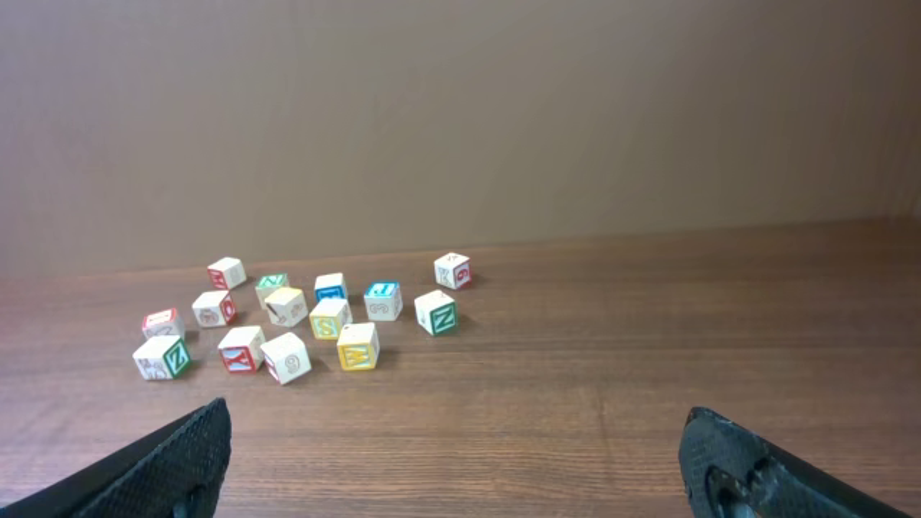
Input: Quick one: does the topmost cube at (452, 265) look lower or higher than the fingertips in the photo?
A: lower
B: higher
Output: B: higher
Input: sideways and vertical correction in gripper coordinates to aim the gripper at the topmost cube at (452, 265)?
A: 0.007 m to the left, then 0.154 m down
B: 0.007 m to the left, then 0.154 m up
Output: A: 0.007 m to the left, then 0.154 m down
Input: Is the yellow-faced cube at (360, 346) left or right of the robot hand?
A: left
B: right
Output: A: left
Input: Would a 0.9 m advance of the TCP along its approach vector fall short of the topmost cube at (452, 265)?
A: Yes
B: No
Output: B: No
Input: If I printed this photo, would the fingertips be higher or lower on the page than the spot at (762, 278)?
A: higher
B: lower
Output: B: lower
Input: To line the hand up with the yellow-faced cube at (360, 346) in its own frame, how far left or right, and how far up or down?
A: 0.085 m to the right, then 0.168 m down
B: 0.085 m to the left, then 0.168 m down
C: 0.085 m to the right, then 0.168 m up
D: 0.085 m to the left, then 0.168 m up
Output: B: 0.085 m to the left, then 0.168 m down
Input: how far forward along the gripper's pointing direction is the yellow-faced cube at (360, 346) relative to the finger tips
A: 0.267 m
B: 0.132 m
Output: A: 0.267 m
